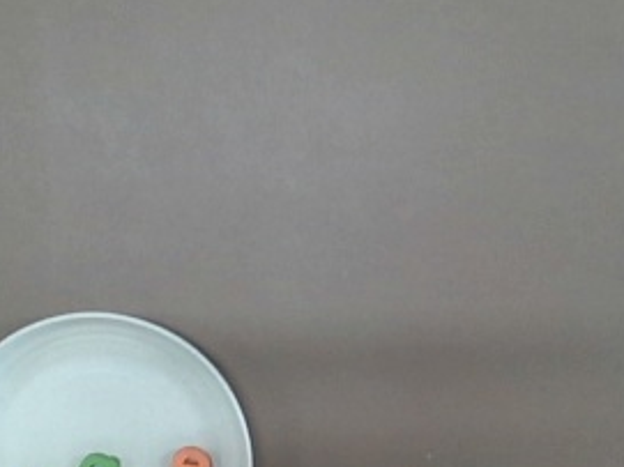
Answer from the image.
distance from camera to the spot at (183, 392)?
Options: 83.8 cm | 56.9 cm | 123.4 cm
56.9 cm
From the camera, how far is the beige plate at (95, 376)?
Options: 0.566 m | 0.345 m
0.566 m
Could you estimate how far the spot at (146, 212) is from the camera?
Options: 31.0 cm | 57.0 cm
57.0 cm
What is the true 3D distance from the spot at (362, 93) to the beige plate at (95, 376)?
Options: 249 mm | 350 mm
249 mm
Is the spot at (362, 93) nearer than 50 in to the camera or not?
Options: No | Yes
Yes
